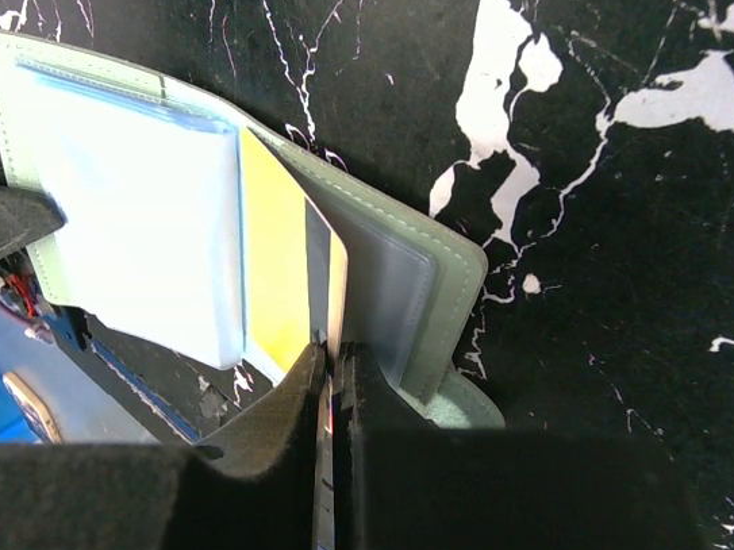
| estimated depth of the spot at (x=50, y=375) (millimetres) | 486 |
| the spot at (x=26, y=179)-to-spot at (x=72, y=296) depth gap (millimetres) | 35 |
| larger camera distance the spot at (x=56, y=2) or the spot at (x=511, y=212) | spot at (x=56, y=2) |
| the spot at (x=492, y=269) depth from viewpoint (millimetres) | 115 |
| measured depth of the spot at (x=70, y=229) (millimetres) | 183 |
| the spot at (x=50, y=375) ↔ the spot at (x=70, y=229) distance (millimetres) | 375 |
